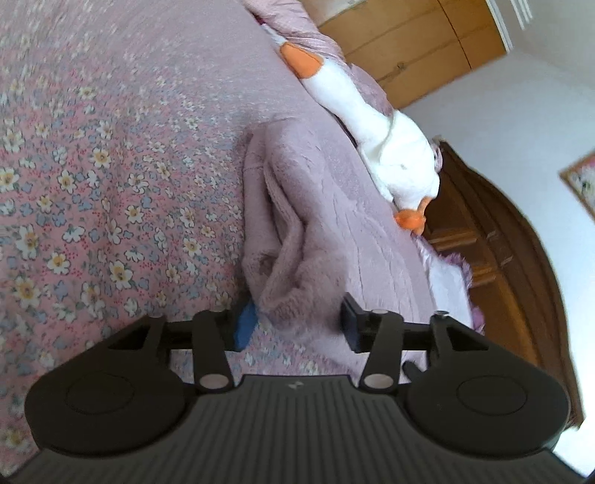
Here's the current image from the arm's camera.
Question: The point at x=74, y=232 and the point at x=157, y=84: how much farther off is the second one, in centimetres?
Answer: 8.3 centimetres

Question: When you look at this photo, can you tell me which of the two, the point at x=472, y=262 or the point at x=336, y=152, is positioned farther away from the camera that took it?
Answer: the point at x=472, y=262

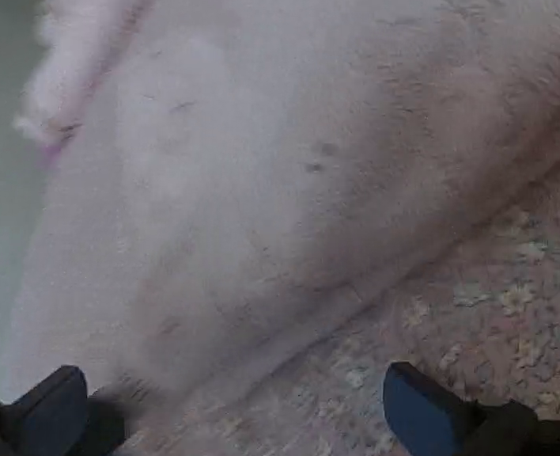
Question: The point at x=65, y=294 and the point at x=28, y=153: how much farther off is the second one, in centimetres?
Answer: 196.8 centimetres

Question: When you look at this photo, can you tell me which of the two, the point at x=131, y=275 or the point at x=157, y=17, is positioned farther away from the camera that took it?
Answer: the point at x=157, y=17

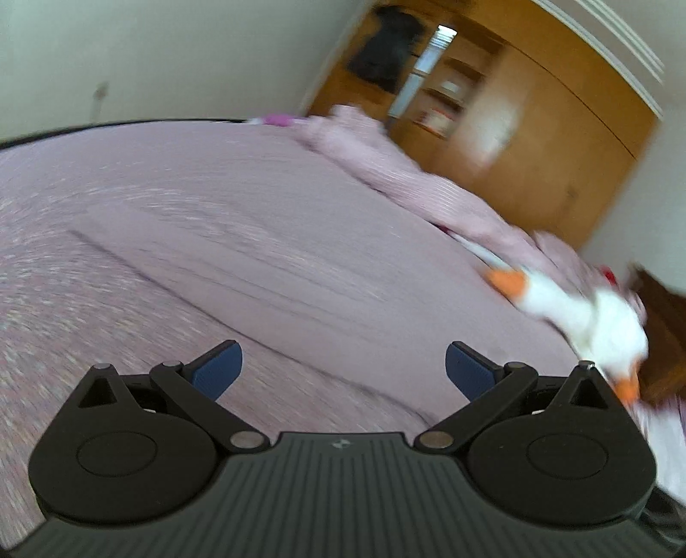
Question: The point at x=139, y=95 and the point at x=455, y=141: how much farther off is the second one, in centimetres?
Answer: 117.8 centimetres

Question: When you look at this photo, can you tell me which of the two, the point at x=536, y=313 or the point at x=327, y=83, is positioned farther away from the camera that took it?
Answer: the point at x=327, y=83

